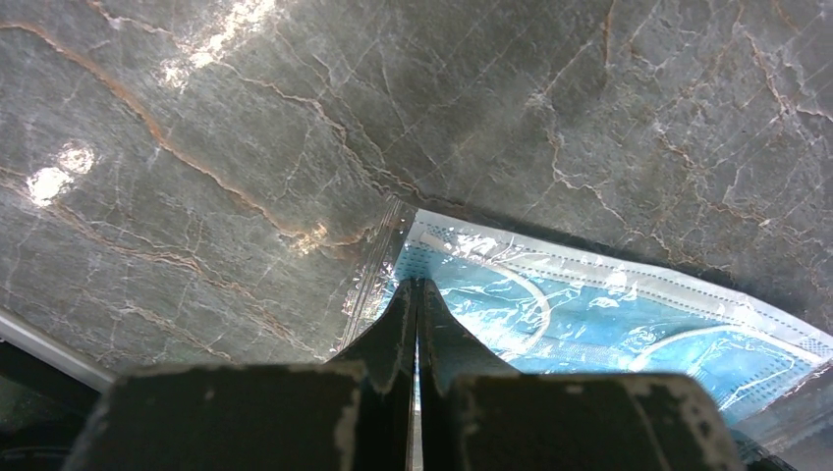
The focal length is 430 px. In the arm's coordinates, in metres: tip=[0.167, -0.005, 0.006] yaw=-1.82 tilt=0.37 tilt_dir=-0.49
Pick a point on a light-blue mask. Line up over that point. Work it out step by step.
Light-blue mask: pixel (589, 314)
Spot straight below the gripper: (417, 287)
Error right in the picture ≈ 0.066 m
Error up in the picture ≈ -0.017 m
Picture right, in the arm's axes = (cos(yaw), sin(yaw)) = (cos(-1.82), sin(-1.82)) = (-0.247, -0.969)
Picture up, in the arm's axes = (-sin(yaw), cos(yaw)) = (0.969, -0.247)
Move = error right × picture right + error up × picture up = 0.066 × (-0.247, -0.969) + (-0.017) × (0.969, -0.247) = (-0.033, -0.060) m
New position = tip + move = (0.167, -0.005) + (-0.033, -0.060) = (0.134, -0.065) m
Length of the move = √((-0.033)² + (-0.060)²) = 0.068 m
Lined up before moving (within 0.02 m)? 0.068 ≥ 0.02, so no
